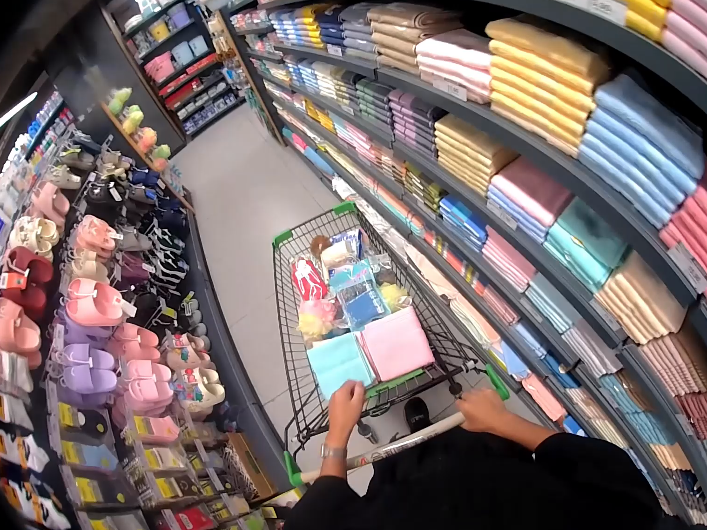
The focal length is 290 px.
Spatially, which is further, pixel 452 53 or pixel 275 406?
pixel 275 406

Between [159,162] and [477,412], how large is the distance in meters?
2.887

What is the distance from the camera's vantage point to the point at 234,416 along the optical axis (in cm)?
142.6

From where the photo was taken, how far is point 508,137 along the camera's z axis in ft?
1.525

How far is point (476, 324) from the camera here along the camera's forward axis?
1.201m

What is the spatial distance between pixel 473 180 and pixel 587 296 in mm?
421

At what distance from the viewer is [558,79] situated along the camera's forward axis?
28.5 cm

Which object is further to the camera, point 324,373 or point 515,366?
point 515,366

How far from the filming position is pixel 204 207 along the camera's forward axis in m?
2.574

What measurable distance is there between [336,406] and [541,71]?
2.317 feet

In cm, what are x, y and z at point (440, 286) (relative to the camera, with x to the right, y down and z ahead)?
(41.4, 10.2, 132.6)

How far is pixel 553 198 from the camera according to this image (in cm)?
54.4

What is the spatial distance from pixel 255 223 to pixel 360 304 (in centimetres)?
157.7

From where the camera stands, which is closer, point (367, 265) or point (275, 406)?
point (367, 265)

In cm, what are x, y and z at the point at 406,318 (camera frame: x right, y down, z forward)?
(16.0, 16.1, 84.6)

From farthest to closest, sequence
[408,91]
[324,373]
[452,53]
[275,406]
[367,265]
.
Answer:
[275,406], [367,265], [324,373], [408,91], [452,53]

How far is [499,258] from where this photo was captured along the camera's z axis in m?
0.804

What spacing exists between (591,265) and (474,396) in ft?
1.247

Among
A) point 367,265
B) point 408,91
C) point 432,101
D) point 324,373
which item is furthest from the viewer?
point 367,265

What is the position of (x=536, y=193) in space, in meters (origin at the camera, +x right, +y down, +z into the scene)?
(0.434, -0.178, 0.574)

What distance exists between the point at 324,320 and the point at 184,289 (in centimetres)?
157.5

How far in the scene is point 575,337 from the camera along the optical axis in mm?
630

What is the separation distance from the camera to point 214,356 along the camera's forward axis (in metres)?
1.666
